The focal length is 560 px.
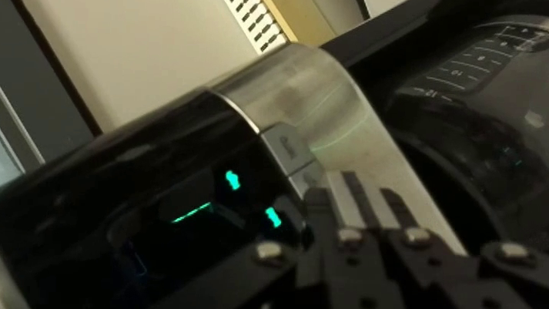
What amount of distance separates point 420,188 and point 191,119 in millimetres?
83

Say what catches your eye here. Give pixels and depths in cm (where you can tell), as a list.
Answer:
- grey button [286, 148]: 18.4 cm
- smooth silver band [342, 115]

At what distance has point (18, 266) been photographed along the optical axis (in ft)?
0.492

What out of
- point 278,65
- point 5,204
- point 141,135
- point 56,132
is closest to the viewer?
point 5,204

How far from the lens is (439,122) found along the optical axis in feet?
0.867

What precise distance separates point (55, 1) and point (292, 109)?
47.0 centimetres

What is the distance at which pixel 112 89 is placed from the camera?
0.577m

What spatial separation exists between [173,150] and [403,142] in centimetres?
11.5

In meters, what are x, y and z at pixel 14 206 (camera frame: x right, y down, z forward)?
(-0.075, 0.015, 0.159)

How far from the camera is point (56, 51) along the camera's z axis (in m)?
0.563

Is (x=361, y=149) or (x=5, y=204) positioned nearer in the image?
(x=5, y=204)

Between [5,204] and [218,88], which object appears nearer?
[5,204]

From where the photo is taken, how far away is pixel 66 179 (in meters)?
0.166

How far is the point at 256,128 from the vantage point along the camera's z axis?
184 mm

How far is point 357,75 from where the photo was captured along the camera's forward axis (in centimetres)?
29.7

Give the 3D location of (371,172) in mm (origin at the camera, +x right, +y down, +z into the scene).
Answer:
(33, 6, 193)

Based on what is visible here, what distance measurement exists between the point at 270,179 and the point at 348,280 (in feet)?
0.247

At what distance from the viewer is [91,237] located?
0.159 meters
